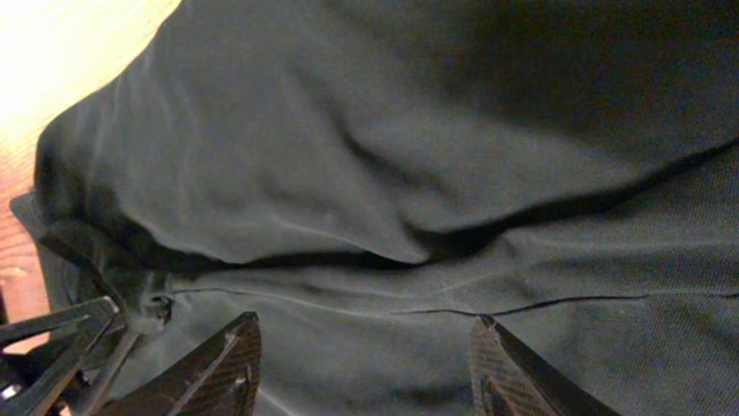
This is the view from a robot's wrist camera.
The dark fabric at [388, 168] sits 0.11 m from the gripper's fingertips.
